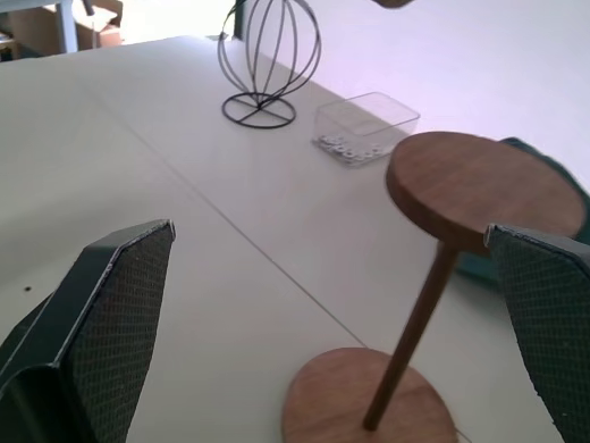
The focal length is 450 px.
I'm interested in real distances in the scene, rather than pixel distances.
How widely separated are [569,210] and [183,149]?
51.8 centimetres

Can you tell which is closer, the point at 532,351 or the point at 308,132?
the point at 532,351

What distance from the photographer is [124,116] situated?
0.671 meters

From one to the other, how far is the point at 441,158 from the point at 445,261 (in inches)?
2.19

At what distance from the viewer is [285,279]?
47.2 cm

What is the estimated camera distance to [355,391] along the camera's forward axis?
37.7 centimetres

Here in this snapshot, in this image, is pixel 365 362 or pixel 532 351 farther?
pixel 365 362

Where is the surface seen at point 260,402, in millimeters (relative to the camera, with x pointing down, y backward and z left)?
(146, -365, 28)

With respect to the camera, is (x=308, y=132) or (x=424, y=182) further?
(x=308, y=132)

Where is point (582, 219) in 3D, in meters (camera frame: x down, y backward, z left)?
(-0.001, -0.196, -0.122)

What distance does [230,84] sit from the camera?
0.812 metres

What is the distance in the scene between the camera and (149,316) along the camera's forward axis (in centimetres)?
8.5

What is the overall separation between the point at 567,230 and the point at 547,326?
124 millimetres

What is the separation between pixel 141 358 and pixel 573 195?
205 millimetres

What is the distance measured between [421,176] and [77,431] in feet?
0.594

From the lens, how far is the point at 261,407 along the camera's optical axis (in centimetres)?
36.3

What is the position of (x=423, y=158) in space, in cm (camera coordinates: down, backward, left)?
(-3.1, -22.2, -6.3)

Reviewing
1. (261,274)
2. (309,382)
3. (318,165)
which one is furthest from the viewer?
(318,165)

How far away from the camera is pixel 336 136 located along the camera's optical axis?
69.2cm

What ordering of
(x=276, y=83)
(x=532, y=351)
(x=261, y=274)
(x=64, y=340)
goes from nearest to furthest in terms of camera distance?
(x=64, y=340)
(x=532, y=351)
(x=261, y=274)
(x=276, y=83)

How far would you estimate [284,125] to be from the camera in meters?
0.728

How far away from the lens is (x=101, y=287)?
6.6 cm
